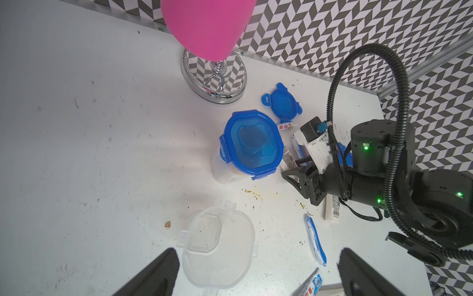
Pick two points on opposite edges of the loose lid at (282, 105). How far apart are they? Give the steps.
Actual span ≈ 8.7 cm
Edge pixels: (272, 92), (293, 118)
Apparent span = √((293 - 272)² + (118 - 92)²) = 33 px
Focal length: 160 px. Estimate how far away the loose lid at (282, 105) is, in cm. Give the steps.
Distance from the camera = focal length × actual span / apparent span = 160 × 8.7 / 33 = 42.2 cm
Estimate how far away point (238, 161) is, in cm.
20.7
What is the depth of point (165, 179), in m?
0.30
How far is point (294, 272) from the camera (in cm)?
35.8
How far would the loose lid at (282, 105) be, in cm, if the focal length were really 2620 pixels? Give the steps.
Distance from the camera = focal length × actual span / apparent span = 2620 × 8.7 / 33 = 690.7 cm
